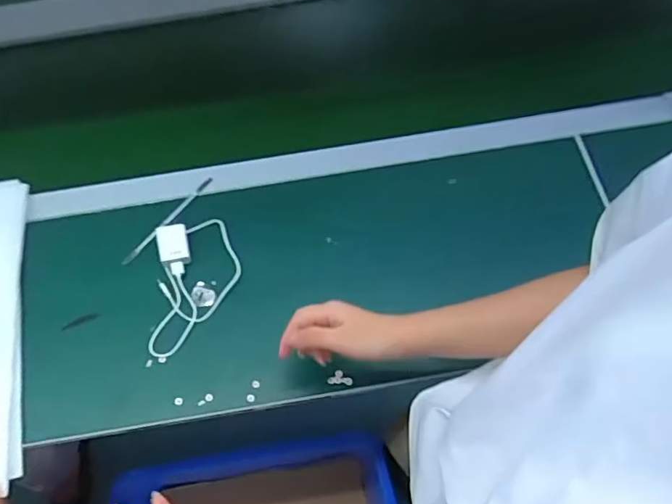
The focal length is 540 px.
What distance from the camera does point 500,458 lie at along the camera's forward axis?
14.32 inches

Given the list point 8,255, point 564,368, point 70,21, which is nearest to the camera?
point 564,368

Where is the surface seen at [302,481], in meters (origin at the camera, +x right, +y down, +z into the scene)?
(-0.073, 0.495, 1.132)

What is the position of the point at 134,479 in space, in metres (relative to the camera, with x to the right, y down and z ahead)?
(-0.346, 0.391, 0.881)

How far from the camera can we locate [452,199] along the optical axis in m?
0.75

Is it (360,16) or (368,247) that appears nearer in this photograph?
(368,247)

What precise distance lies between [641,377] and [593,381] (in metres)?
0.03

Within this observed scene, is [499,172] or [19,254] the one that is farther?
[499,172]

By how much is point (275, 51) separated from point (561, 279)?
73.6 cm

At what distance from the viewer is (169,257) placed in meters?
0.67

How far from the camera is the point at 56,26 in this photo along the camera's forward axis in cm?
86.6

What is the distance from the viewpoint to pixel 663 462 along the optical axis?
0.848ft

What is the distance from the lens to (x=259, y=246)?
69.2 centimetres

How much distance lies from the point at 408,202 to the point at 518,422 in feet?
1.40

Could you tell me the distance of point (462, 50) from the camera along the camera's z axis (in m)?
1.07

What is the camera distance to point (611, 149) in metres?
0.79

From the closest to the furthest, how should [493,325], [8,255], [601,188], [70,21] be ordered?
[493,325], [8,255], [601,188], [70,21]

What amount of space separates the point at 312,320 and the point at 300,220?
22.6 centimetres

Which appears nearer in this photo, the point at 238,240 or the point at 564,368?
the point at 564,368

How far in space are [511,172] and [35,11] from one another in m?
0.78

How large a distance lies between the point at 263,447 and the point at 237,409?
40.9 centimetres

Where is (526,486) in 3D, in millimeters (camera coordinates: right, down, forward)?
(114, 142, 328)

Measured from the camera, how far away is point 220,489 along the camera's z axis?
1095 mm
